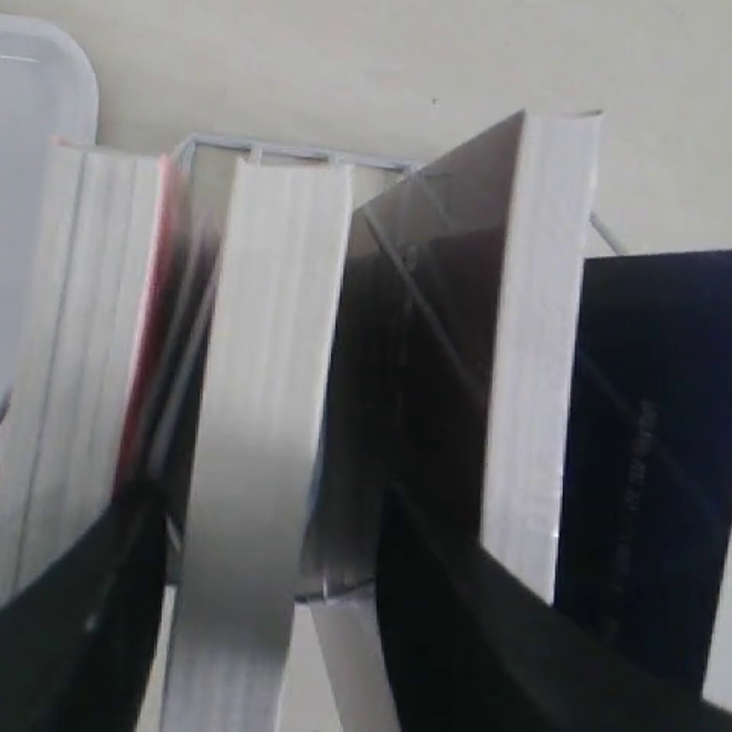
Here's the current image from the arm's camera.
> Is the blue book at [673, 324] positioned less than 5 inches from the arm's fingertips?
yes
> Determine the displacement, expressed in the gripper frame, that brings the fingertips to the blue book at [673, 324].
right: 2.7 inches, up: 1.1 inches, forward: 0.9 inches
